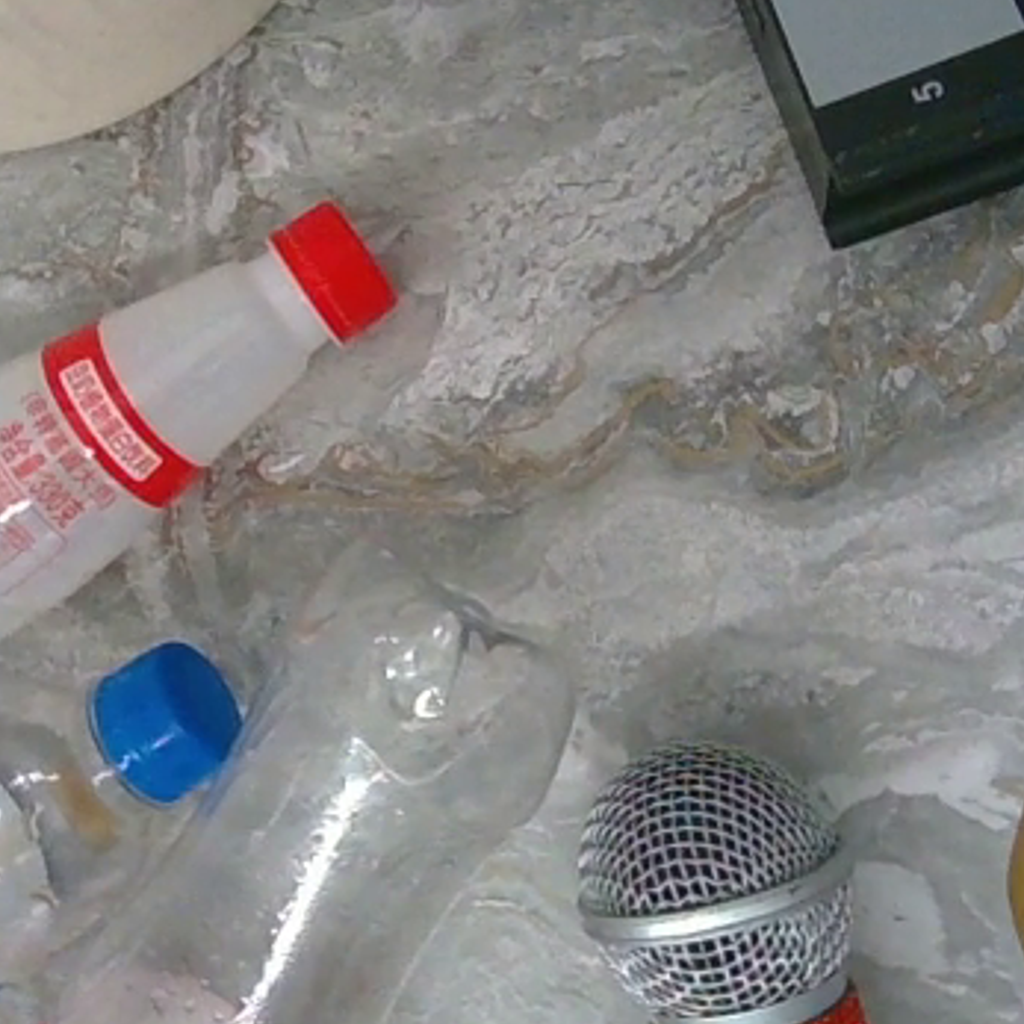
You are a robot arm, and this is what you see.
Input: After spinning the image half a turn, is the red cap at (337,272) on the right-hand side?
[A] yes
[B] no
Output: [A]
Input: To keep a napkin apart from the red cap at (337,272), which side of the photo, right or left, should it be placed on?
[A] right
[B] left
Output: [A]
